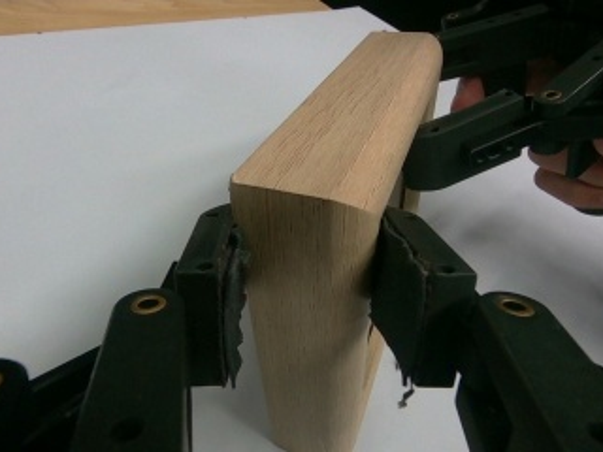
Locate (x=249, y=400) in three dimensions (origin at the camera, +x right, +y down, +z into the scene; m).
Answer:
(-0.022, 0.072, 0.166)

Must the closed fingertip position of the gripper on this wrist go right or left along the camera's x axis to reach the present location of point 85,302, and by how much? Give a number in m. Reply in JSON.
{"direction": "left", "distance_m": 0.094}

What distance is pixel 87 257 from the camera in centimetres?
18.3

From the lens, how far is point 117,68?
28.8 cm

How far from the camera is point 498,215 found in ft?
1.039

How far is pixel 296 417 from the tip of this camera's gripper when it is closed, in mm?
58

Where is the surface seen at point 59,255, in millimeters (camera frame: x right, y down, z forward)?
(-111, 13, 179)

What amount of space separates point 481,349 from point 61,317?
161 mm

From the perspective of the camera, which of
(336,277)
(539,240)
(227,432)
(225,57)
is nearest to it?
(336,277)

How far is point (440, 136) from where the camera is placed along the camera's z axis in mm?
144

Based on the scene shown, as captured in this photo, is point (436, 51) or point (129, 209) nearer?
point (436, 51)

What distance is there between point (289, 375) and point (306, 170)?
58 mm

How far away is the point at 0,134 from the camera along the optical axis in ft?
0.701

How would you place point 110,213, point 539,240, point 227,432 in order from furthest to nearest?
point 539,240 → point 110,213 → point 227,432

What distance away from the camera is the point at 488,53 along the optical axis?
0.179 m

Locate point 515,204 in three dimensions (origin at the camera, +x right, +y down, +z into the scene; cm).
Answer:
(16.8, -1.7, 33.5)

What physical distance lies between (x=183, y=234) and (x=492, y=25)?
169 mm

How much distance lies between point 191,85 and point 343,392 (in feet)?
0.864

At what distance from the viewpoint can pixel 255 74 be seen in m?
0.344

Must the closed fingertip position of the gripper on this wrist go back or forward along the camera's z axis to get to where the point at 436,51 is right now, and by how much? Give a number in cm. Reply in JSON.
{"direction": "forward", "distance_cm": 5.1}

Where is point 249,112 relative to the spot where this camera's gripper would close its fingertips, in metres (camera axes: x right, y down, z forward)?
(-0.040, -0.087, 0.192)

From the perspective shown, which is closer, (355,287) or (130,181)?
(355,287)

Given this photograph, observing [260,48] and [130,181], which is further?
[260,48]

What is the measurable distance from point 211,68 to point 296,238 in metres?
0.290

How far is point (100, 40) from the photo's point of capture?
0.306 metres

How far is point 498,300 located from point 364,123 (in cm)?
4.8

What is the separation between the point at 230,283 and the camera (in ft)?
0.251
